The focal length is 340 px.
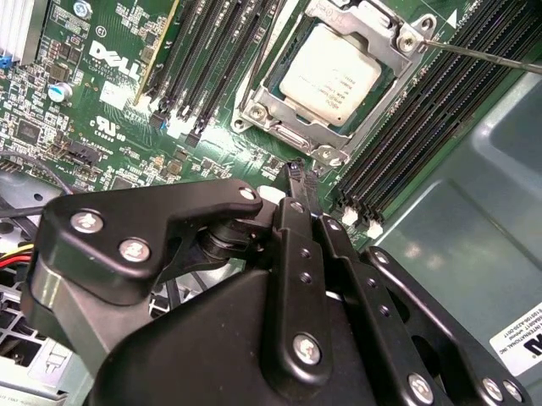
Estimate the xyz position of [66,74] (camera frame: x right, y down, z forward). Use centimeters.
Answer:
(-10.6, -6.6, 17.4)

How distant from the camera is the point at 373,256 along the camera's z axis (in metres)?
0.122

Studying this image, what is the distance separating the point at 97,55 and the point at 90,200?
0.425 feet

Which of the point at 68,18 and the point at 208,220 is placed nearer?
the point at 208,220

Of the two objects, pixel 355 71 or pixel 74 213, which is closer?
pixel 74 213

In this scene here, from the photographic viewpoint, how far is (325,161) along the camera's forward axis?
0.200 meters

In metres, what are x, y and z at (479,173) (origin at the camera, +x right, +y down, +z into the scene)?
(0.114, -0.014, 0.180)

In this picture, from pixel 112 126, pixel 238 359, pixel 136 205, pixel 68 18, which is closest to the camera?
pixel 238 359

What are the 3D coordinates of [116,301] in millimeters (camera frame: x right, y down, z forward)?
(-31, 21, 68)

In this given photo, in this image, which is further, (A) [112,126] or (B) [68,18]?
(A) [112,126]

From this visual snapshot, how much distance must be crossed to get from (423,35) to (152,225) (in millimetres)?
165

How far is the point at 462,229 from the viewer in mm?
174

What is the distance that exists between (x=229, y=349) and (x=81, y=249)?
0.035 m

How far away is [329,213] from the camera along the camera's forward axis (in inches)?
8.13

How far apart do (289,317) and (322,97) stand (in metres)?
0.135

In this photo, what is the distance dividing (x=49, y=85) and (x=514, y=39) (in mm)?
245

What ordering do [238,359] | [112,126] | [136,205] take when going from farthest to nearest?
[112,126] > [136,205] > [238,359]

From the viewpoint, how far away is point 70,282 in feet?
0.223

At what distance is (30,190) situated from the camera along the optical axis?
0.225m

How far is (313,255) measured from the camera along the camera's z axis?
9.8 cm

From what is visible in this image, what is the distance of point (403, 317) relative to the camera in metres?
0.109

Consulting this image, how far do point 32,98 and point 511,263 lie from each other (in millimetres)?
252

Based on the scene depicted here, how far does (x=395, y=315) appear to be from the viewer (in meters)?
0.088
